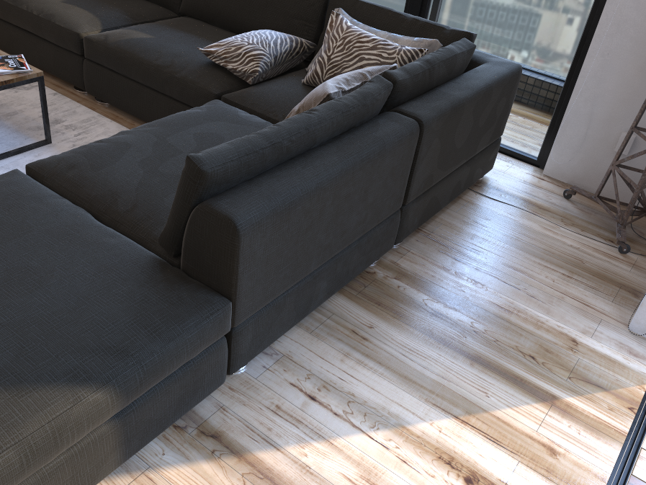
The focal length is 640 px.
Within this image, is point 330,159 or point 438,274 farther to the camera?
point 438,274

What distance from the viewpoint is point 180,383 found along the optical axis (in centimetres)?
166

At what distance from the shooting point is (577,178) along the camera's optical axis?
3294 mm

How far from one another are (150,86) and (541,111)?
1.99 m

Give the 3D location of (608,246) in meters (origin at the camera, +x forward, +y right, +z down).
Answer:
(2.87, 1.27, 0.02)

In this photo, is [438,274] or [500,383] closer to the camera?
[500,383]

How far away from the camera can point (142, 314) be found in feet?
5.21

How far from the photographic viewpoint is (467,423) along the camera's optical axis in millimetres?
1919

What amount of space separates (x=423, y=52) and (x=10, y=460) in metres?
2.19

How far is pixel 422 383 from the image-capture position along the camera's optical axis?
6.65ft

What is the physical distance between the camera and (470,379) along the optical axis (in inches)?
81.6

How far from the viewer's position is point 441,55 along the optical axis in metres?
2.55

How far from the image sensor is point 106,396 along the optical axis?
1.43 m

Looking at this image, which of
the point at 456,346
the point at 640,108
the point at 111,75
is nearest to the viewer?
the point at 456,346

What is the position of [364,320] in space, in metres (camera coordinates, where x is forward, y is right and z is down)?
(2.24, 0.15, 0.27)

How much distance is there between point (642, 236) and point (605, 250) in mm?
283

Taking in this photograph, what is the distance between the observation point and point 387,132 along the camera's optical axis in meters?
2.15

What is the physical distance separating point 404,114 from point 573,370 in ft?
3.47

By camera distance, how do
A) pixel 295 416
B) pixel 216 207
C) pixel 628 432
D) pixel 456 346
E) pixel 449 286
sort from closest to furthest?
1. pixel 216 207
2. pixel 295 416
3. pixel 628 432
4. pixel 456 346
5. pixel 449 286

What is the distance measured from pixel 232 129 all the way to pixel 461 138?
950 millimetres

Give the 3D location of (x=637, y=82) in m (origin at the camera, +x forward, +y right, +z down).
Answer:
(2.95, 1.43, -0.73)

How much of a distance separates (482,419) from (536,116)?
1974 mm

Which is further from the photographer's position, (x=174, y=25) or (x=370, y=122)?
(x=174, y=25)
